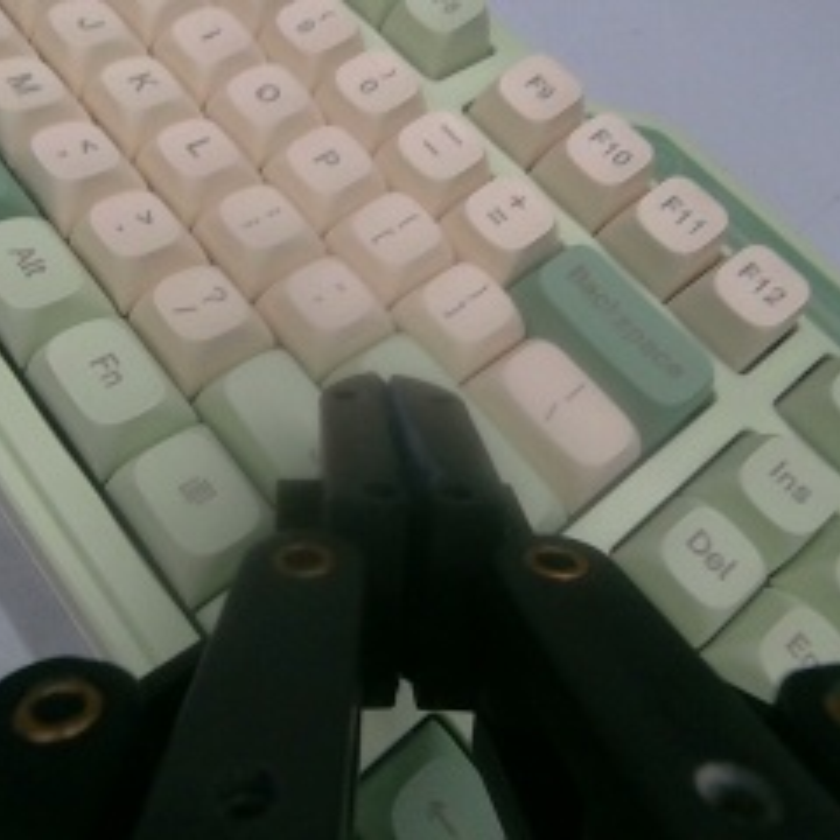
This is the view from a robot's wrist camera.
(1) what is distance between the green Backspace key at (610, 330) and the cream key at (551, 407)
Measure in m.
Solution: 0.019 m
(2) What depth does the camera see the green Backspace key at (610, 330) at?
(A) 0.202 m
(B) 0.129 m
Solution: (B) 0.129 m
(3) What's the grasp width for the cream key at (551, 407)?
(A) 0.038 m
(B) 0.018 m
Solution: (B) 0.018 m
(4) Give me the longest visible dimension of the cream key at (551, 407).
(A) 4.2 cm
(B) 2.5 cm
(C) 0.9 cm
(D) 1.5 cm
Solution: (B) 2.5 cm
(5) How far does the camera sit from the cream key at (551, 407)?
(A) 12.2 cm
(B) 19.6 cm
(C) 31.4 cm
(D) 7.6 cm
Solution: (A) 12.2 cm
